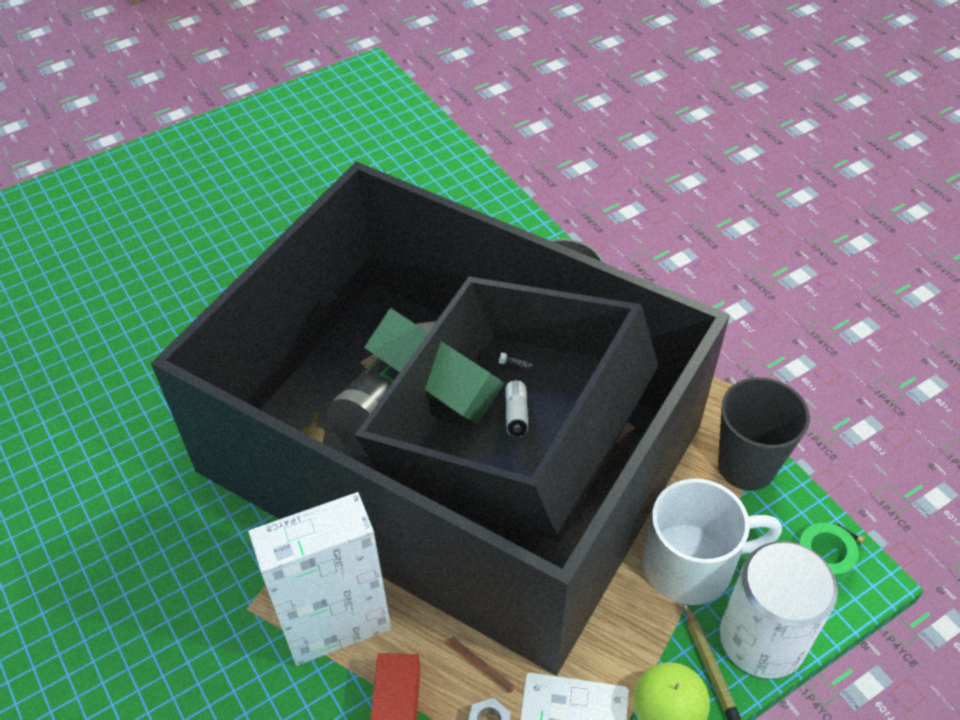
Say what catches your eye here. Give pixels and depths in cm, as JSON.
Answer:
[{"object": "mug", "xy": [699, 534], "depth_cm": 96.3}, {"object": "box", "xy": [323, 577], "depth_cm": 79.9}]

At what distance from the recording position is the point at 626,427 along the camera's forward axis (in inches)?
38.65

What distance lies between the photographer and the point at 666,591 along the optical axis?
3.019 ft

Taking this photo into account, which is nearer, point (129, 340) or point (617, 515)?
point (617, 515)

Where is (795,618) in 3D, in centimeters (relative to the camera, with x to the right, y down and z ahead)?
(24.1, 19.8, 79.8)

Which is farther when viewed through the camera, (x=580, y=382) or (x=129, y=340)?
(x=129, y=340)

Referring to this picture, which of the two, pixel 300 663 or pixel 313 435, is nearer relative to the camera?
pixel 300 663

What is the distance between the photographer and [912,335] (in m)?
2.23

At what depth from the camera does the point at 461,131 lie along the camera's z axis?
52.56 inches

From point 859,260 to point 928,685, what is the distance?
99.3 cm

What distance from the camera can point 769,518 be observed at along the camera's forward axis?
899 millimetres

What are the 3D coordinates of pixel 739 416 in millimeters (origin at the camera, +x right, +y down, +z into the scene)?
(248, 54, 996)

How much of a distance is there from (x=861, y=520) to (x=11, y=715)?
1.54 meters

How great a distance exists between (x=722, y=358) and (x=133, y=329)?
1382mm

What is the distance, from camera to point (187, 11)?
3.02 meters

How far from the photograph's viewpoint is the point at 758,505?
98.7 centimetres

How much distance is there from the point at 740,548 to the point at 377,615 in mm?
310

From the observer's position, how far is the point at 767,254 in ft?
7.81
